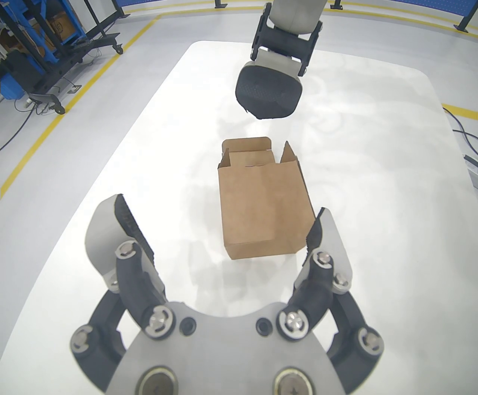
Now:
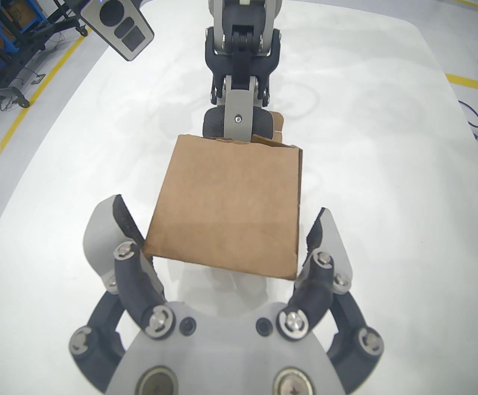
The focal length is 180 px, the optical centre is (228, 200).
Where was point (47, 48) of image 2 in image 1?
[84, 61]
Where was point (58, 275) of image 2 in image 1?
hidden
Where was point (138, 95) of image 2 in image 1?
[191, 126]
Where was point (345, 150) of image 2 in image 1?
[358, 183]
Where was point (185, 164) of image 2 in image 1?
[248, 190]
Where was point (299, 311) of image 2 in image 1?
on the gripper
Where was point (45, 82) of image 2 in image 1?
[81, 92]
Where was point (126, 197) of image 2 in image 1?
[184, 207]
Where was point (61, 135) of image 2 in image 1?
[127, 152]
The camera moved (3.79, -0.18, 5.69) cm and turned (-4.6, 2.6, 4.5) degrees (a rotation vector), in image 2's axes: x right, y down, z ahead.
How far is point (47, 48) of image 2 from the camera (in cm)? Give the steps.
In image 1: (84, 61)
Lens distortion: too large to triangulate
Estimated depth ~ 162.3 cm
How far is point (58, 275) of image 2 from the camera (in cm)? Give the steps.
In image 1: hidden, so can't triangulate
Estimated depth ~ 16.8 cm
